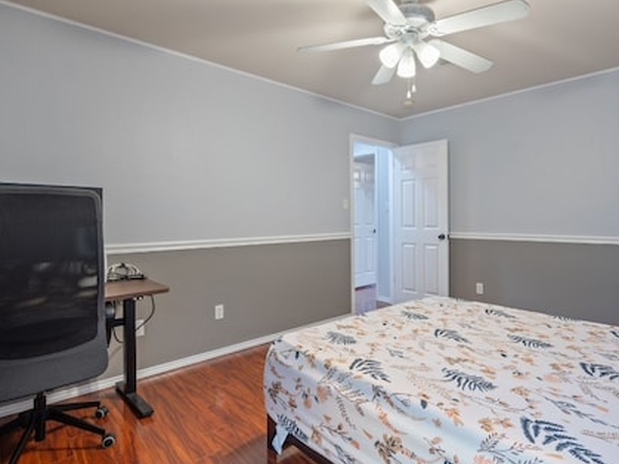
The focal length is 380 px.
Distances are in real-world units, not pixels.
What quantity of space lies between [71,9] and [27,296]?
171cm

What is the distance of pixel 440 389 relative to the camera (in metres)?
1.27

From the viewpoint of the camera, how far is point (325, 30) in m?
2.45

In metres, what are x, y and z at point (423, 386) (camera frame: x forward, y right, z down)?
(1.30, 0.40, 0.53)

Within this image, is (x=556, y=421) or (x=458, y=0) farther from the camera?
(x=458, y=0)

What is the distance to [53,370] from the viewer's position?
184 cm

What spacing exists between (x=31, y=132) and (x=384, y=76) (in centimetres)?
217

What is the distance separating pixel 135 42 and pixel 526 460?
3178 millimetres

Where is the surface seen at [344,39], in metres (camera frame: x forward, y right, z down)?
(2.57, 0.26, -1.32)

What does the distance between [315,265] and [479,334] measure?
2216 mm

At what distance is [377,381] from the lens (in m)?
1.36

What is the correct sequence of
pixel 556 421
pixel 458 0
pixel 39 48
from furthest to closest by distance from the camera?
pixel 39 48, pixel 458 0, pixel 556 421

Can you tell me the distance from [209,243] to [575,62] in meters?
3.25

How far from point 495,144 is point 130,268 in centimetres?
342

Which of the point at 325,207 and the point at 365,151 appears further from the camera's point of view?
the point at 365,151

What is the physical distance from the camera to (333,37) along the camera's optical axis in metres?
2.55

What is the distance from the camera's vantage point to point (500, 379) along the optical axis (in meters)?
1.32

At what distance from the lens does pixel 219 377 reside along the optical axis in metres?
2.87

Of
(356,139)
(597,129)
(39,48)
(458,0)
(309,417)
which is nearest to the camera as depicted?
(309,417)

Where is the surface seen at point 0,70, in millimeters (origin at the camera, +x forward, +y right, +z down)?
(2413, -1732, -931)

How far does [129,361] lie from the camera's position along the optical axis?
2564mm

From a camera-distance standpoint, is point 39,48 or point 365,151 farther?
point 365,151

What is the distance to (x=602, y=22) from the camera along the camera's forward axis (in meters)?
2.15
